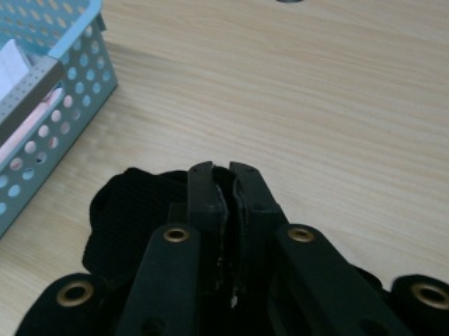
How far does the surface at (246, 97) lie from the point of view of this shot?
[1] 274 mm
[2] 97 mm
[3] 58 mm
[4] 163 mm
1
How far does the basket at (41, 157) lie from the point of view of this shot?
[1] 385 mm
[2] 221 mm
2
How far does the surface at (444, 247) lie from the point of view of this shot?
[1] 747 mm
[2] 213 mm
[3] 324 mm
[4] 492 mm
2
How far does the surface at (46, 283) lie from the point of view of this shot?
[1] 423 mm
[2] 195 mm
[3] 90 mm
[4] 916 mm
2
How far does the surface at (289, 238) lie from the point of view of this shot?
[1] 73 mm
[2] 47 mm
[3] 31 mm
1
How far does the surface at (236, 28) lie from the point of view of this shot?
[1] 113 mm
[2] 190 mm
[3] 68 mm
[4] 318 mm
4
